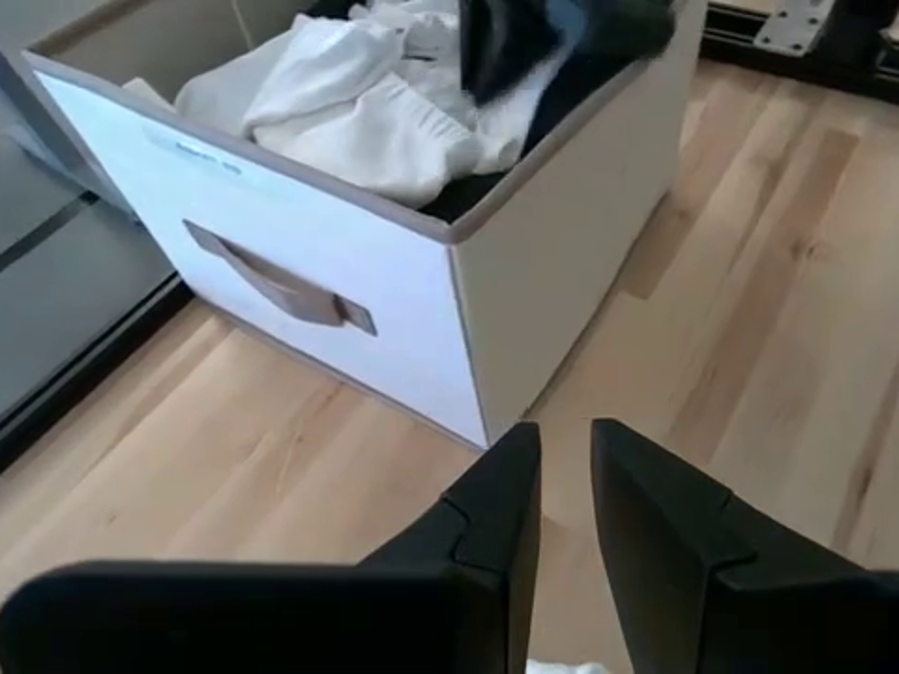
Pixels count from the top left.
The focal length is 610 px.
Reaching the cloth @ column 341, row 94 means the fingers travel 4.1 in to the left, 2.8 in up and 10.9 in forward.
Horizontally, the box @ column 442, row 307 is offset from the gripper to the left.
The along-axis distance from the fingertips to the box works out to 6.2 in.
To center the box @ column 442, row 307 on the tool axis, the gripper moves 1.5 in to the left and 0.8 in down.
